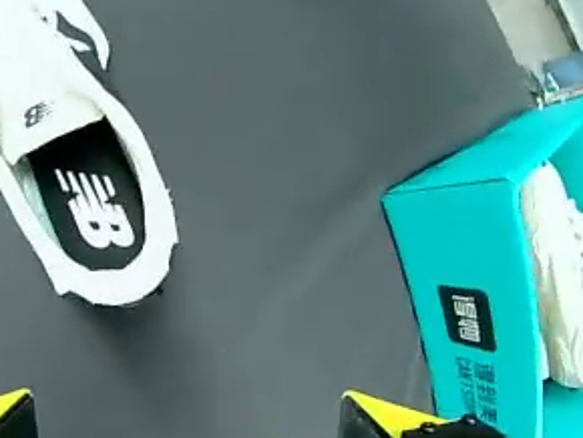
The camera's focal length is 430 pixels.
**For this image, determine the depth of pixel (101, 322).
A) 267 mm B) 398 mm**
A

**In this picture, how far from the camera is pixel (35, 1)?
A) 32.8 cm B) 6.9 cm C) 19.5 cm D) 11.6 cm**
C

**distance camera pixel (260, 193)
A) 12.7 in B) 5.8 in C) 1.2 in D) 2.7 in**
A

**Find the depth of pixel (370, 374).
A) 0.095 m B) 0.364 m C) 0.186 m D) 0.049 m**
B

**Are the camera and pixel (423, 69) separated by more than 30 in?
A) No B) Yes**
A

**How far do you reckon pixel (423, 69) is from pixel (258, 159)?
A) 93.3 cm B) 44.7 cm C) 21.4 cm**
C

